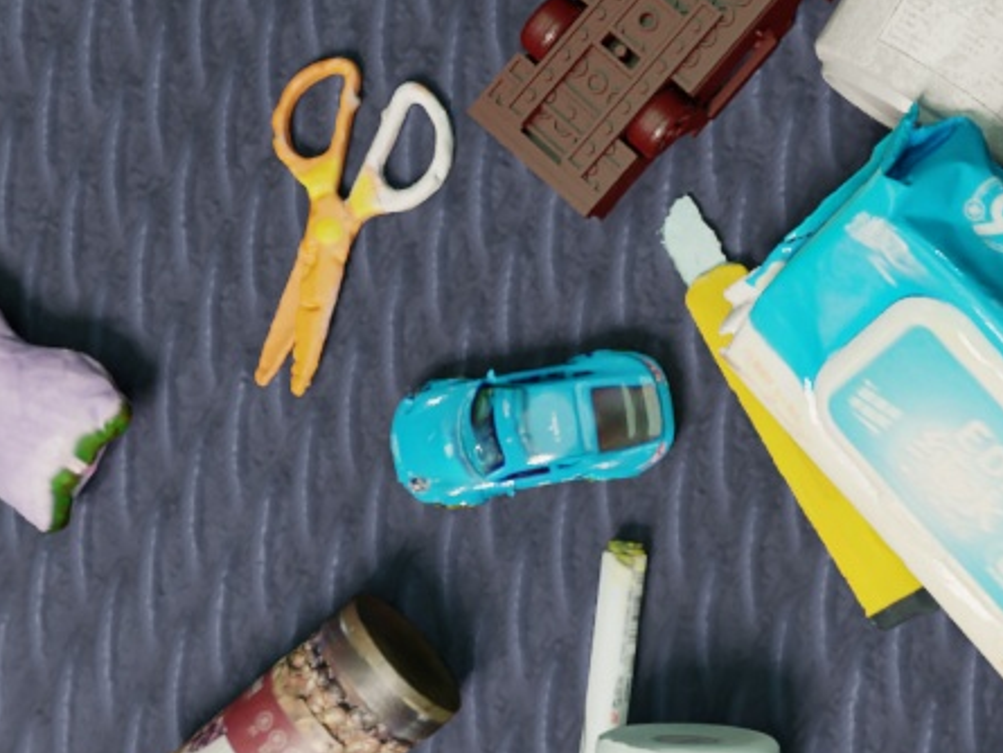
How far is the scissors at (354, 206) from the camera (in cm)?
76.0
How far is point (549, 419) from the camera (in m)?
0.726
